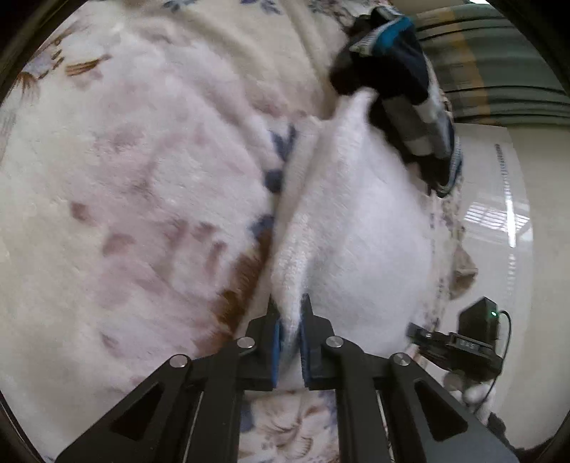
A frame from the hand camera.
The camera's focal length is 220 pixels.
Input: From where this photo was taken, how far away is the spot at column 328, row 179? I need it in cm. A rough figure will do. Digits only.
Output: 16
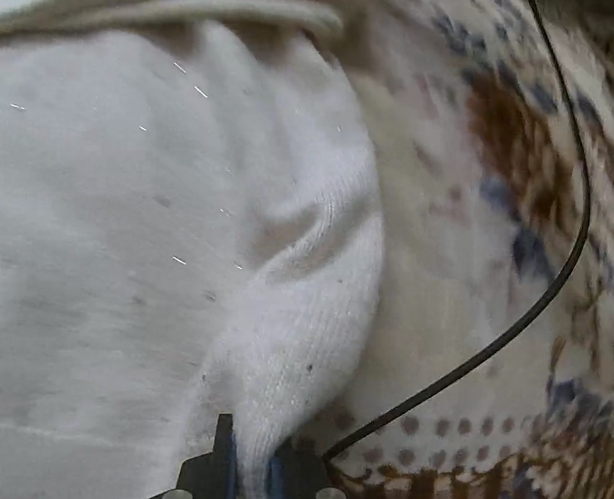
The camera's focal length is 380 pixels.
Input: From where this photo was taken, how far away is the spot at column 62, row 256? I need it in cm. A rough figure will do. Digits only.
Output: 14
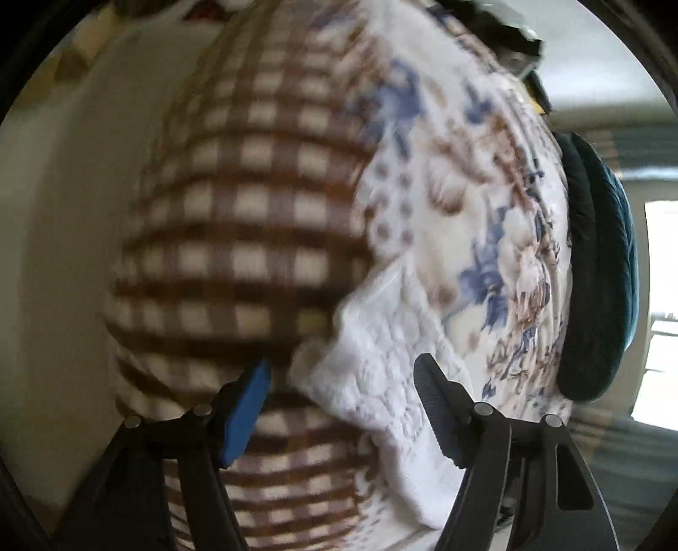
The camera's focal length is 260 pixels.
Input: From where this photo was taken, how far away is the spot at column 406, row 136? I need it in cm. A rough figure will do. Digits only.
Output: 19
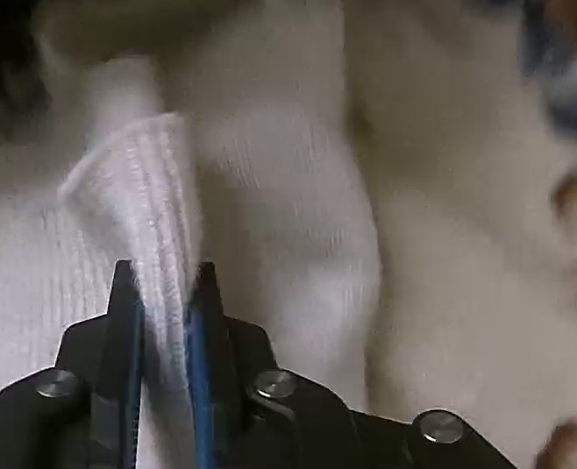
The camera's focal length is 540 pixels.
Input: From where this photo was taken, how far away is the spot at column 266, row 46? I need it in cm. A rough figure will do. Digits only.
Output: 16
